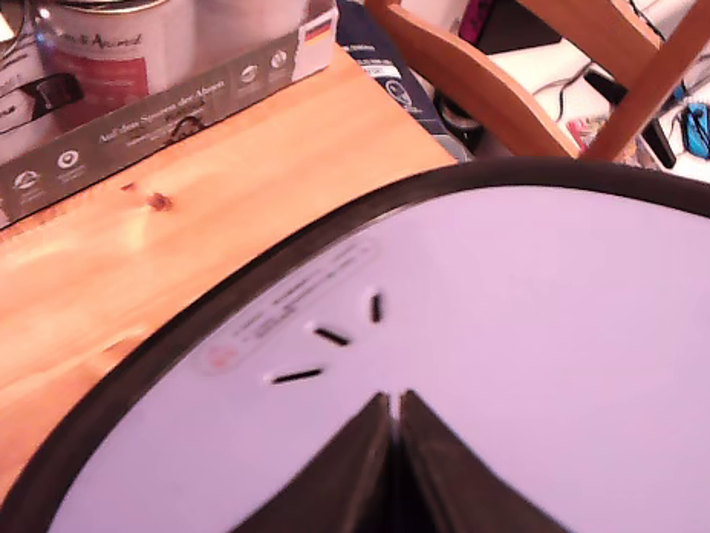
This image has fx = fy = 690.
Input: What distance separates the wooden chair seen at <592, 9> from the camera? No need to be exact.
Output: 0.61 m
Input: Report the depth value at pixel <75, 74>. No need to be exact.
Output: 0.37 m
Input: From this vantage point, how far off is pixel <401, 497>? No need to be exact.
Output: 0.12 m
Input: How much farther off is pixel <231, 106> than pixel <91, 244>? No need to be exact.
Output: 0.07 m
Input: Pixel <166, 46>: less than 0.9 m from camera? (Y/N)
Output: Y
